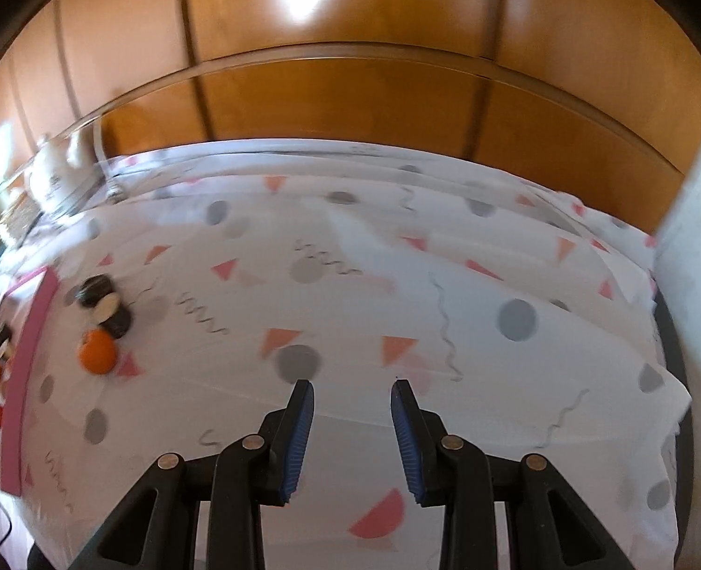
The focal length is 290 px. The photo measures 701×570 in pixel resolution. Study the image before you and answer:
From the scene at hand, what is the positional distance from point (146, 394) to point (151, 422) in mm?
24

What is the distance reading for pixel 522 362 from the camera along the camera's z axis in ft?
0.587

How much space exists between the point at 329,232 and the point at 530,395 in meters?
0.221

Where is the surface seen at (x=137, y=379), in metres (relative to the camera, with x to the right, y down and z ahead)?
(-0.173, 0.072, 0.176)

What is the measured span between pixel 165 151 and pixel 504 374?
1.823 ft

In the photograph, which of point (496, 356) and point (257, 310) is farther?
point (257, 310)

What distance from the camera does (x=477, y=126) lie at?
11.68 inches

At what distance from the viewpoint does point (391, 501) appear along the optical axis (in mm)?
133

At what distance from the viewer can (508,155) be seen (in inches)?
12.16

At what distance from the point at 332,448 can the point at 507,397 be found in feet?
0.412

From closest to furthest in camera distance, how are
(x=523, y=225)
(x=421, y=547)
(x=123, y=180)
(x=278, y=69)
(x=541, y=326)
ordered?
(x=421, y=547) < (x=541, y=326) < (x=523, y=225) < (x=278, y=69) < (x=123, y=180)

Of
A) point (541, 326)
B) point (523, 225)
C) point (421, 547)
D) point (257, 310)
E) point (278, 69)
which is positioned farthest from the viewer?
point (278, 69)

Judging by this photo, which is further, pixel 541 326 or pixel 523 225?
pixel 523 225

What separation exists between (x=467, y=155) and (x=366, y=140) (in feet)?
0.443

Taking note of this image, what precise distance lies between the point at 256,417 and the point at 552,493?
6.72 inches

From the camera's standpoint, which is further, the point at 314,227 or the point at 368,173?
the point at 368,173

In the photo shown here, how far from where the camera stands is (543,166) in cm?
30.0

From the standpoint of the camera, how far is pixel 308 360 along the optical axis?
0.194 meters

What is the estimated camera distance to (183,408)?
0.166 meters

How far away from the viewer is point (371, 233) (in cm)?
24.6

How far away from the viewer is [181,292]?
23.3 centimetres

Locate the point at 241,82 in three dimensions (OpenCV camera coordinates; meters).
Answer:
(-0.148, -0.285, 0.306)

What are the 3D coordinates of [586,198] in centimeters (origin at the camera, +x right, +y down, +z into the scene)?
(34.3, -13.7, 30.1)
